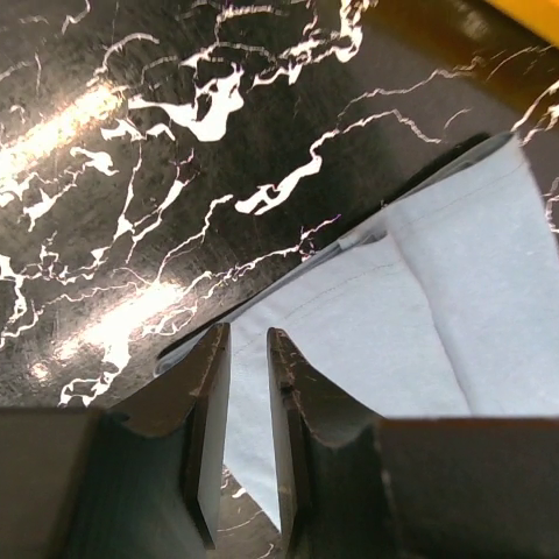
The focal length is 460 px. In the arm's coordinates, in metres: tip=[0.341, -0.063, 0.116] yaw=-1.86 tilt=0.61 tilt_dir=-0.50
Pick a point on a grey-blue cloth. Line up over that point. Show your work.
Grey-blue cloth: pixel (440, 309)
Going straight down, the gripper lands at: (222, 266)
Error right in the picture ≈ 0.134 m
Error up in the picture ≈ -0.029 m
Picture right, in the arm's axes = (cos(yaw), sin(yaw)) = (cos(-1.86), sin(-1.86)) = (-0.285, -0.958)
Picture up, in the arm's axes = (-sin(yaw), cos(yaw)) = (0.958, -0.285)
Move = error right * picture right + error up * picture up = 0.134 * (-0.285, -0.958) + (-0.029) * (0.958, -0.285) = (-0.066, -0.120) m
Target = tip + move = (0.341, -0.063) + (-0.066, -0.120) = (0.275, -0.183) m
Distance to move = sqrt((-0.066)^2 + (-0.120)^2) = 0.137 m
Lined up to begin with (within 0.02 m)? 0.137 >= 0.02, so no
